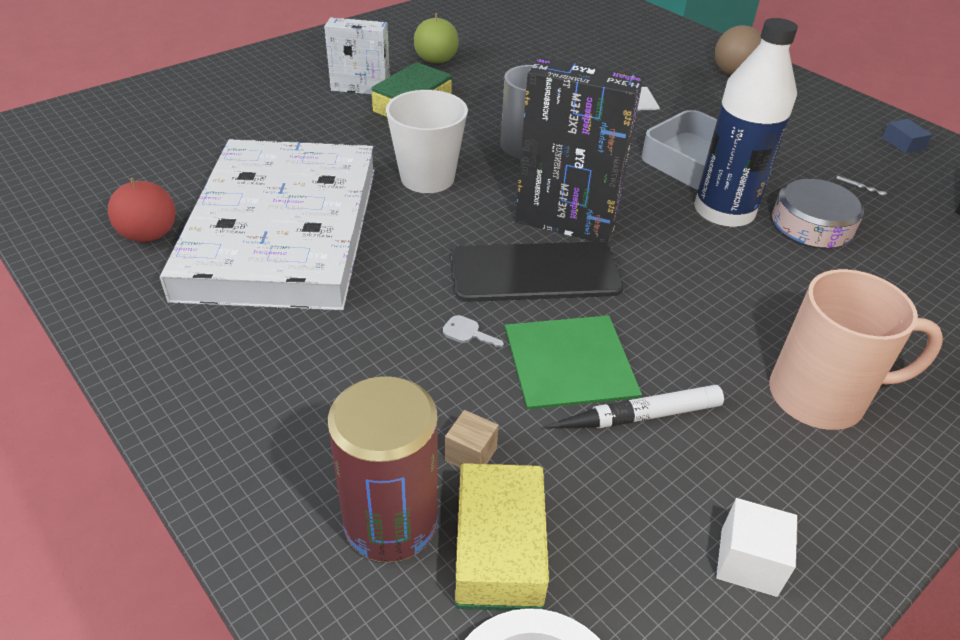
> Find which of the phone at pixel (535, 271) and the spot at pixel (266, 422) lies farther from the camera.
The phone at pixel (535, 271).
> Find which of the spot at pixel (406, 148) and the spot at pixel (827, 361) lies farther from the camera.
The spot at pixel (406, 148).
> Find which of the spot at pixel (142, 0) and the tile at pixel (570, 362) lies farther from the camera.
The spot at pixel (142, 0).
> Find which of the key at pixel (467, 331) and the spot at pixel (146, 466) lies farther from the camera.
The key at pixel (467, 331).
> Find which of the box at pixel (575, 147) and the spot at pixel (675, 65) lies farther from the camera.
The spot at pixel (675, 65).
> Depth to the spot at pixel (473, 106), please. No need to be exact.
About 39 in.
